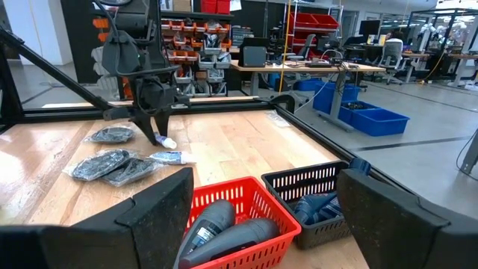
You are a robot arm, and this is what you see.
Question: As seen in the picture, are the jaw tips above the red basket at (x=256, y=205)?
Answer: yes

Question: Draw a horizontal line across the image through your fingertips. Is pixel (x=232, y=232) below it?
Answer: yes

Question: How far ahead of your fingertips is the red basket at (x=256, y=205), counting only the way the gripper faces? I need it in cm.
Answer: 16.9 centimeters

